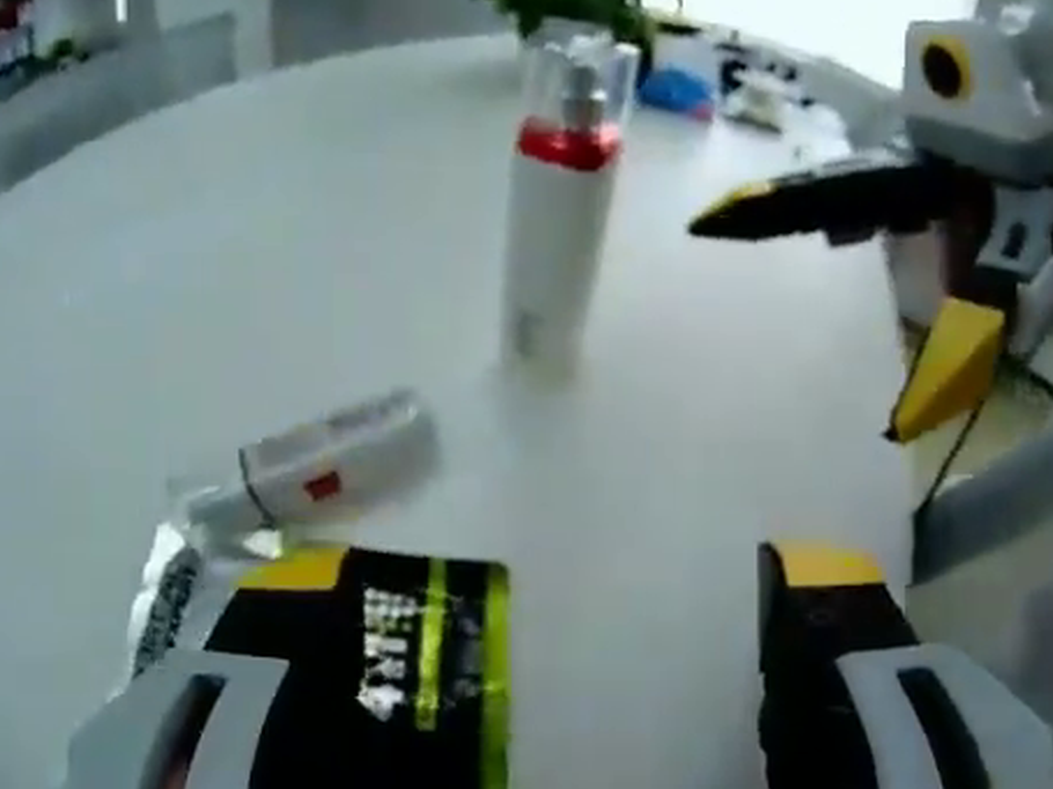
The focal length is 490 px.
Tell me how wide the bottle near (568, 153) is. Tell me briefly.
roughly 0.042 meters
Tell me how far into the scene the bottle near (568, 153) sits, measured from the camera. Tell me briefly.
Roughly 0.182 meters.
